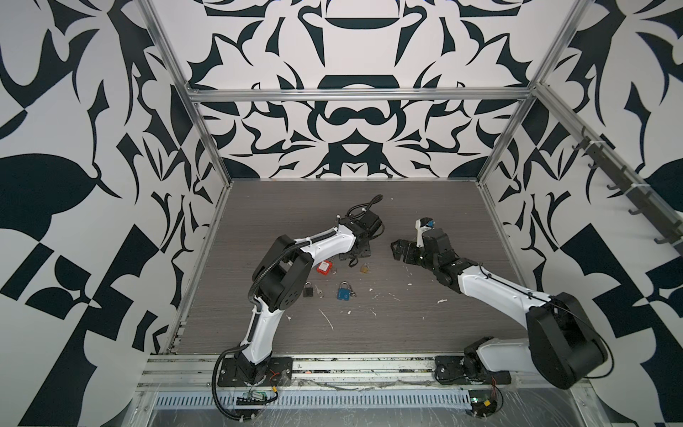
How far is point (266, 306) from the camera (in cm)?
55.7
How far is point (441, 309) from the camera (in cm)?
87.5
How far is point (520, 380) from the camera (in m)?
0.740
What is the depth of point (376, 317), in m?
0.855
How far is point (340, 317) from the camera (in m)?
0.858
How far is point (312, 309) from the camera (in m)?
0.876
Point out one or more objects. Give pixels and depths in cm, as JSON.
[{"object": "blue padlock", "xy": [344, 292], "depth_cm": 90.5}, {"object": "white slotted cable duct", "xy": [454, 398], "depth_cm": 72.1}]
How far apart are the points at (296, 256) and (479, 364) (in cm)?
52.7
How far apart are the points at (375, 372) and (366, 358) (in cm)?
4.1
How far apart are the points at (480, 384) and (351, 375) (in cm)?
35.1
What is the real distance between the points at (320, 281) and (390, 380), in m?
0.361
